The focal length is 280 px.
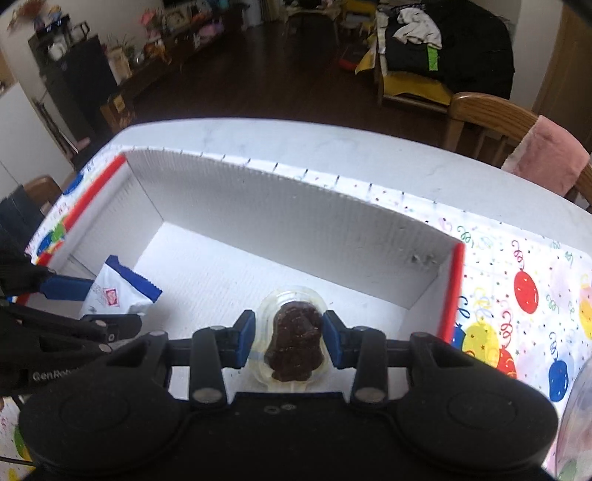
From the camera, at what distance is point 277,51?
7.625 ft

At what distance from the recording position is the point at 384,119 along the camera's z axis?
1503mm

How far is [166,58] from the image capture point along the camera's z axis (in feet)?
6.703

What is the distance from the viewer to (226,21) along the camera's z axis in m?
2.662

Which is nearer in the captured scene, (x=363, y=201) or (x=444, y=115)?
(x=363, y=201)

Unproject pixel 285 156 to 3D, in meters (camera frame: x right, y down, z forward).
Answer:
(-0.007, -0.122, 0.334)

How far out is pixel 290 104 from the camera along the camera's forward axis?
167.0 centimetres

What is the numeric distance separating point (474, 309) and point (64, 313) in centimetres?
38.1

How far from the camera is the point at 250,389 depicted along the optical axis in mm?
197

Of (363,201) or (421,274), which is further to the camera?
(421,274)

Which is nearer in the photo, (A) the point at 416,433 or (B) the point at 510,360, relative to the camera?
(A) the point at 416,433

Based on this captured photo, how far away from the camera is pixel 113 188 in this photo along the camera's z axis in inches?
8.26

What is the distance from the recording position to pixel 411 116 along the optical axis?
1.508 metres

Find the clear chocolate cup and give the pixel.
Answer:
[292,340]

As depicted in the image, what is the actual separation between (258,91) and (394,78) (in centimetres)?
101.2

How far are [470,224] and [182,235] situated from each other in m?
0.318

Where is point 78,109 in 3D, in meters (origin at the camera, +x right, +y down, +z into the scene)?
(-1.608, -1.087, 1.409)

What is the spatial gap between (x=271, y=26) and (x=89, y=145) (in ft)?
10.279
